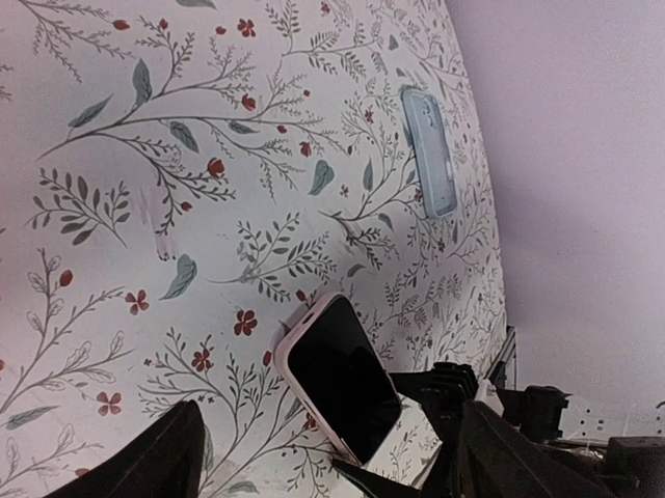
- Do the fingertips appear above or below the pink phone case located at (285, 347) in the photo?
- The fingertips appear below the pink phone case located at (285, 347) in the photo.
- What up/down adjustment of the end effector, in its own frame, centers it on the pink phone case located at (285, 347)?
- It's 6.1 cm down.
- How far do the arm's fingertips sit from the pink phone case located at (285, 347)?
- I estimate 12.1 cm.
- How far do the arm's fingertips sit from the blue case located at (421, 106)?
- I estimate 36.4 cm.
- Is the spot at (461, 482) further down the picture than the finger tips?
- Yes.
